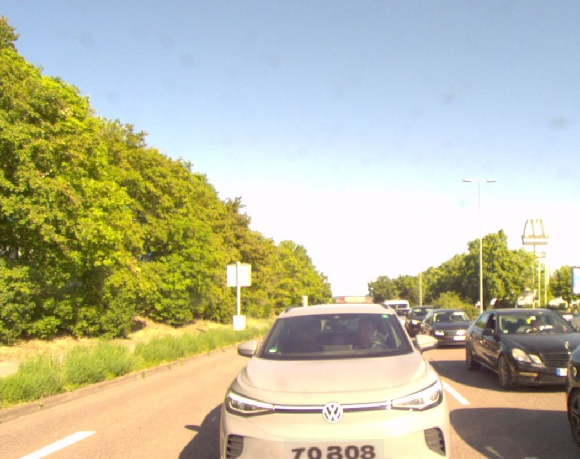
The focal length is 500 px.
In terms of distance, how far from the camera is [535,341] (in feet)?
28.6

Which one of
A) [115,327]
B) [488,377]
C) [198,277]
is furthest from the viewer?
[198,277]

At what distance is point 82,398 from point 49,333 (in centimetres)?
889

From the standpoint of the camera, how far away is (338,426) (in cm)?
339

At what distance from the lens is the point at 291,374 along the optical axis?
14.9 ft

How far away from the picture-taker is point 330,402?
3.68 metres

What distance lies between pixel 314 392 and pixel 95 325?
1877 centimetres

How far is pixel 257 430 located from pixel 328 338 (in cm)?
160

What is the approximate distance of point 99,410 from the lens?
9.24 m

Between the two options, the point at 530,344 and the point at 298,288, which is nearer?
the point at 530,344

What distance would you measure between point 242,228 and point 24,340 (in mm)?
29703

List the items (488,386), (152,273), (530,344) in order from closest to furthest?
(530,344) → (488,386) → (152,273)

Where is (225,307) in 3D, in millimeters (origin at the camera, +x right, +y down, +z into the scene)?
(-4806, 6233, 39868)

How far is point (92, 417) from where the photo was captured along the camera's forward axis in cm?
873

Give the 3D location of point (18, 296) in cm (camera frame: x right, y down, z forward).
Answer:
(-797, 213, 1610)

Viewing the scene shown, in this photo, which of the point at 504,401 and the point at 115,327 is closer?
the point at 504,401

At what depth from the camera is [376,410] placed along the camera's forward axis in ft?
11.5

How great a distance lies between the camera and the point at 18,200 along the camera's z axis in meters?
15.6

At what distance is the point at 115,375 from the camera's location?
11.6 m

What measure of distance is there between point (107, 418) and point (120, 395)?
2.57 m

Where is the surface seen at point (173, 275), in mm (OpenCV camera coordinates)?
(-6393, 2762, 29505)

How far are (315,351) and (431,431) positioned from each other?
1601mm

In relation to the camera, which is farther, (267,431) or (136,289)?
(136,289)
